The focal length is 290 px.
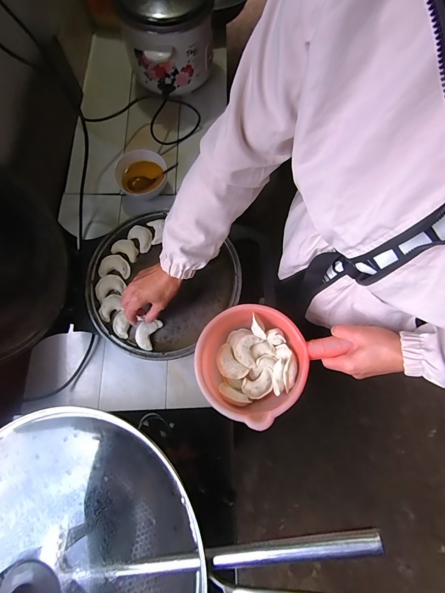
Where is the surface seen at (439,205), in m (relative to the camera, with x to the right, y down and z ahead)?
(0.164, -0.070, 0.206)

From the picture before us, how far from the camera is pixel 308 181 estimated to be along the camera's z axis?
11.74 inches

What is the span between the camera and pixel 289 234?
54.7 centimetres

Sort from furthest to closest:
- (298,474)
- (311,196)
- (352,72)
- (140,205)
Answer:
(298,474) → (140,205) → (311,196) → (352,72)

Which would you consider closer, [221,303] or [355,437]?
[221,303]

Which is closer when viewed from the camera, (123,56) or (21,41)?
(21,41)

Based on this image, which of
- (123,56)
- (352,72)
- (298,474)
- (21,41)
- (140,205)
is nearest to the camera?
(352,72)

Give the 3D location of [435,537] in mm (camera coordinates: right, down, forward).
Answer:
(820, 909, 1207)

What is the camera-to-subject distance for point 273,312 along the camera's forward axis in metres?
0.51

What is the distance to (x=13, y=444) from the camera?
40.0cm

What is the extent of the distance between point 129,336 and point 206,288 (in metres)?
0.19

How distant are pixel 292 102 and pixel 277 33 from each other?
0.187ft

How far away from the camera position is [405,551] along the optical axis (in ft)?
3.91

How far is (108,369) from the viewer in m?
0.66

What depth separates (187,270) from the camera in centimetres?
50.0

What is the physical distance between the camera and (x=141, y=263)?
657mm

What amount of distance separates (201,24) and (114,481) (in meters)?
0.96

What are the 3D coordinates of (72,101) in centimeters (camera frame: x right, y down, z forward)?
(-37.3, -48.8, 68.3)

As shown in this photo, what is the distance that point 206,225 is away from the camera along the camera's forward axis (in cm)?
44.0

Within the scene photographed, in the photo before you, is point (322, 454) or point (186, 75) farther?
point (322, 454)

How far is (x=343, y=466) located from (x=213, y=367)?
3.402 feet

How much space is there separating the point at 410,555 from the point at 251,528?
1.972 ft

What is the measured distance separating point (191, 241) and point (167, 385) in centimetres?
33.5
